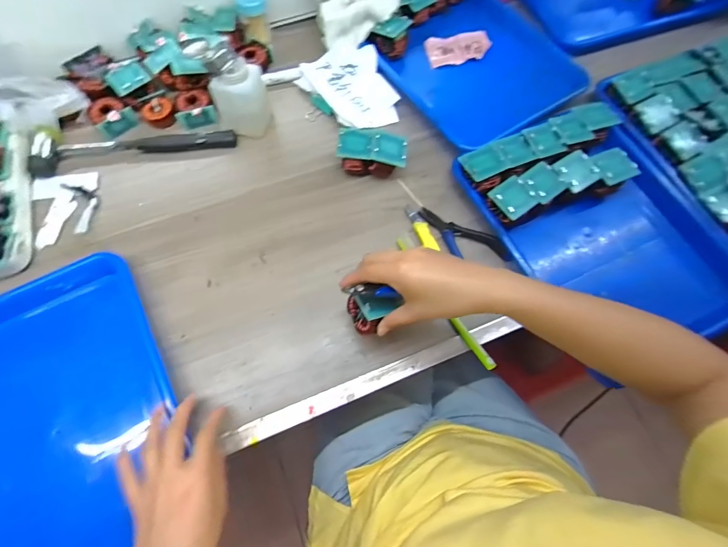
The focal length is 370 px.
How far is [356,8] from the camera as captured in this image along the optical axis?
1.808 feet

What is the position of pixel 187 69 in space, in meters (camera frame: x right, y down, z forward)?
(-0.246, -0.284, 0.513)

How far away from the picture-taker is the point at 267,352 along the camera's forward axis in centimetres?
42.6

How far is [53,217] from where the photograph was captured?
47.9 cm

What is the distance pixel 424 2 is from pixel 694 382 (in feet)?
2.072

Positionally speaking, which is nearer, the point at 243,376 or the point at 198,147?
the point at 243,376

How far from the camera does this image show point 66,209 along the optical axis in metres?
0.483

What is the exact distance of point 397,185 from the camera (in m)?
0.503

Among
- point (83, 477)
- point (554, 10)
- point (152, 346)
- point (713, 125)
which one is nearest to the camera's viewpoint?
point (152, 346)

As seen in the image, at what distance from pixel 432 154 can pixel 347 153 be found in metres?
0.132

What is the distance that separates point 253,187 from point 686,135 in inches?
23.37

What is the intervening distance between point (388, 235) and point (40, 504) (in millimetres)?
494

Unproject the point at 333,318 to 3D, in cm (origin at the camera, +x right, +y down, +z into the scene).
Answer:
(-3.6, 5.3, 43.6)

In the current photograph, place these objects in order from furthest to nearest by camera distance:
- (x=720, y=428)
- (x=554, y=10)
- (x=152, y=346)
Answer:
1. (x=554, y=10)
2. (x=152, y=346)
3. (x=720, y=428)

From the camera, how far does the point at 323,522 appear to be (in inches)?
17.95

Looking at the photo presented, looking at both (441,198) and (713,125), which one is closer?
(441,198)

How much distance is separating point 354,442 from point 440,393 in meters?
0.144

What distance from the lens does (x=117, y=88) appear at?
50.9 cm

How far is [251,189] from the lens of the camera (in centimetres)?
51.0

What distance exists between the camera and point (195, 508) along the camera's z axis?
0.298 m

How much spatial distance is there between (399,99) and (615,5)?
1.929 ft

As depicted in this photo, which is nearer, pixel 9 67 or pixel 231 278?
pixel 231 278

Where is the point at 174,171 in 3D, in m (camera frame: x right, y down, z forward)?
(-0.262, -0.141, 0.510)
